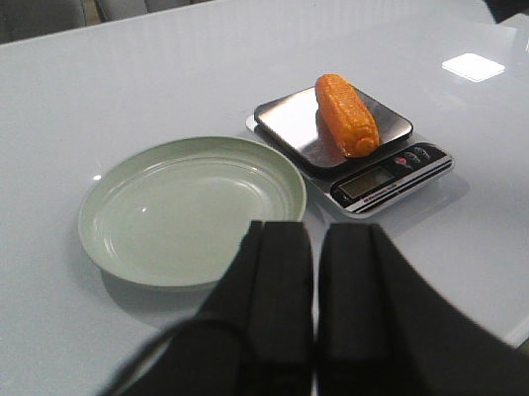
**Question:** With sorted(objs, key=lambda o: -o.x), would the plate located at (x=165, y=218) appear after or before a detection at the image's centre column?
**Answer:** after

**Question:** If this photo were cut into a left photo and a right photo, which one, left or right, would the scale located at (x=363, y=185) mostly fit into?
**Answer:** right

**Question:** Which side should I shove the plate located at (x=165, y=218) from, left or right, so it slides out of the frame across the closer side edge?
**Answer:** right

